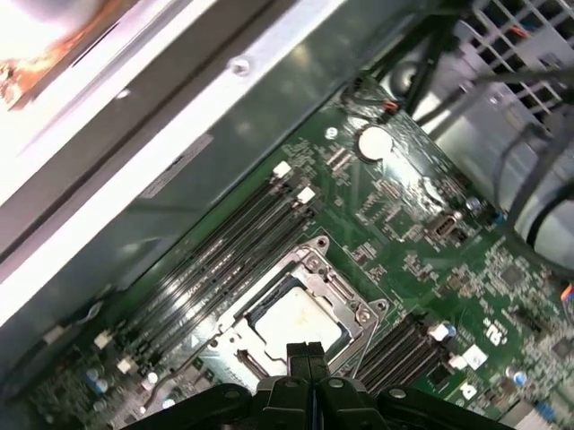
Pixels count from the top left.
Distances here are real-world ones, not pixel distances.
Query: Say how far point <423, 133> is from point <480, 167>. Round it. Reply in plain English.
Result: Around 5 centimeters.
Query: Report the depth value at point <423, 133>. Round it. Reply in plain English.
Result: I'd say 23 centimeters.
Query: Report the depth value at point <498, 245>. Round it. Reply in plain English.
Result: Close to 23 centimeters.
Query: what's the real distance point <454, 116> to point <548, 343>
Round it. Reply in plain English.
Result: I'd say 16 centimeters.
